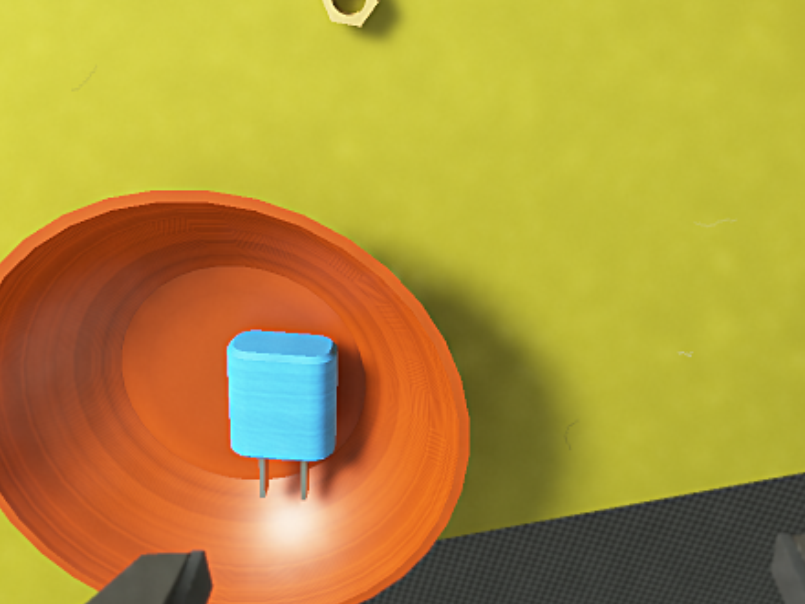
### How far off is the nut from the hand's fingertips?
~16.8 cm

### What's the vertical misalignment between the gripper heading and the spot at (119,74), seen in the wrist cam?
2.0 cm up

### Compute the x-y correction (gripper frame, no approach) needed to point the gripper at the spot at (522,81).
1.3 cm to the right, 1.8 cm up

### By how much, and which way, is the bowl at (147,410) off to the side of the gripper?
10.3 cm to the left

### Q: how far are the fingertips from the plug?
~16.3 cm

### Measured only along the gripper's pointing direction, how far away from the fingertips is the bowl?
~15.7 cm

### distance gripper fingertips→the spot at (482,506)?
~20.0 cm

